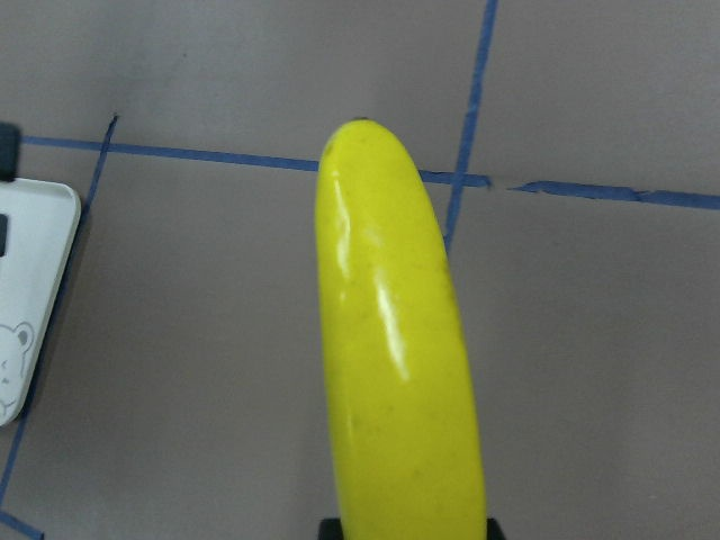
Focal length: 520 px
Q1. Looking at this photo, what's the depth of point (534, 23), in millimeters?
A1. About 423 millimeters

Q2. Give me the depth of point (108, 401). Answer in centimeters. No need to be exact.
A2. About 50 centimeters

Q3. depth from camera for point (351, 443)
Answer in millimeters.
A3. About 125 millimeters

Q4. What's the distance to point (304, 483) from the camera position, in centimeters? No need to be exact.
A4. About 41 centimeters

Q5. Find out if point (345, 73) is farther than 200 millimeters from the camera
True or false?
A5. True

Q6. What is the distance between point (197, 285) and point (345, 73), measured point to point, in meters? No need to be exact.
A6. About 0.24 meters

